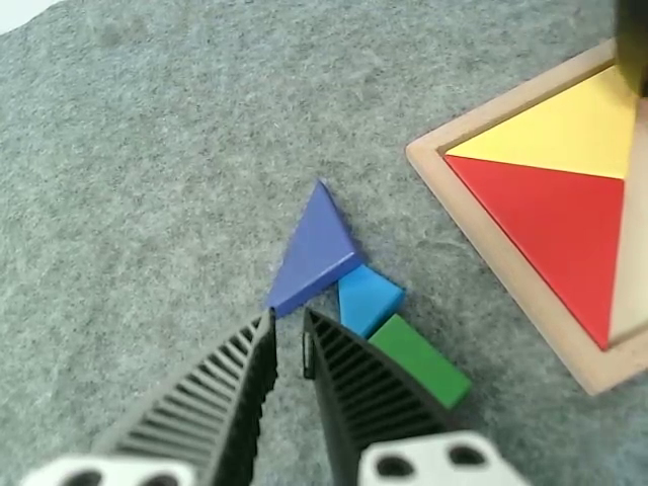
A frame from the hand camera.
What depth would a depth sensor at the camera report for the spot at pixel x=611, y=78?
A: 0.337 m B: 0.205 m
B
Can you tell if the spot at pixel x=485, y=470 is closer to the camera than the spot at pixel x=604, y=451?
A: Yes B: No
A
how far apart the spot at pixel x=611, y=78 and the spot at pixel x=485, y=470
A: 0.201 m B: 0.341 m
A
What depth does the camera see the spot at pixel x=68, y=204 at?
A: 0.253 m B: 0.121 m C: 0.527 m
A
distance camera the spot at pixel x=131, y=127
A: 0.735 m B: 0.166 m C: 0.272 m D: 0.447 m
C
